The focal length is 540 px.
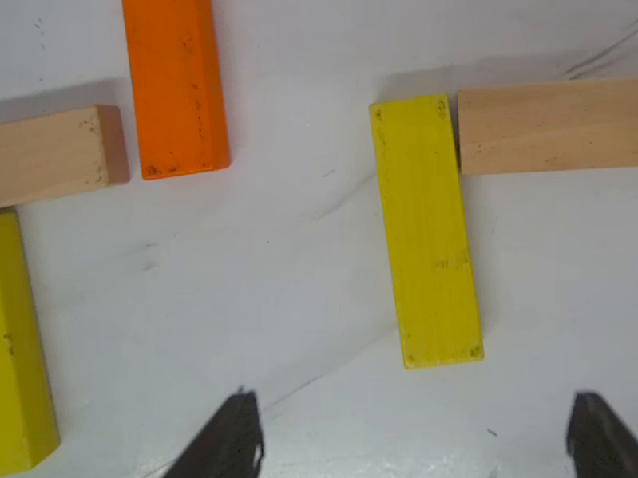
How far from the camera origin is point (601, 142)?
0.554 ft

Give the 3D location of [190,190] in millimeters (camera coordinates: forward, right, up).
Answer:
(221, -48, 20)

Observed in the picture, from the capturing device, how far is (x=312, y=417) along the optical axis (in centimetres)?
22.2

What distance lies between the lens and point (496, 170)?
0.179 m

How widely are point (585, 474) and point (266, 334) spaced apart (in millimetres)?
143

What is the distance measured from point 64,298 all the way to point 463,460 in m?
0.164

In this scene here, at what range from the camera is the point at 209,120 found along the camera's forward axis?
200 millimetres

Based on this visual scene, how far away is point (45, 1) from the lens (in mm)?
223

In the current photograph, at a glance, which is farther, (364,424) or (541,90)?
(364,424)

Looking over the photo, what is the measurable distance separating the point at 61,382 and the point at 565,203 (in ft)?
0.675

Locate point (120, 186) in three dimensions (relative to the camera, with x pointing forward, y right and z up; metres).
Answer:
(0.226, -0.076, 0.021)

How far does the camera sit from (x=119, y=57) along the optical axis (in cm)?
22.0

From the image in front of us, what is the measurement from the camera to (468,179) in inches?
7.65

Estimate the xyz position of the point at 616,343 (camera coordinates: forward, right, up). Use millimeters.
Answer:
(191, 109, -36)

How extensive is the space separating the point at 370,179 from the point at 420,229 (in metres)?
0.029

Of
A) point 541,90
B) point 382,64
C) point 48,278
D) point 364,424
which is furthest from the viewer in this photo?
point 48,278

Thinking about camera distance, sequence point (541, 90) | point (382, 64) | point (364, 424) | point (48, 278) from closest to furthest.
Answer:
point (541, 90)
point (382, 64)
point (364, 424)
point (48, 278)

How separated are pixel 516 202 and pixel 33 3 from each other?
20.4cm

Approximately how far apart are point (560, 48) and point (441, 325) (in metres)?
0.104

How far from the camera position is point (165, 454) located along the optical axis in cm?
23.8

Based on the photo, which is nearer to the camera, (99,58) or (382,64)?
(382,64)

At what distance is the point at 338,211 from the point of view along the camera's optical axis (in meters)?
0.208

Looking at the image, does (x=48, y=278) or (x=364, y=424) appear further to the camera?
(x=48, y=278)
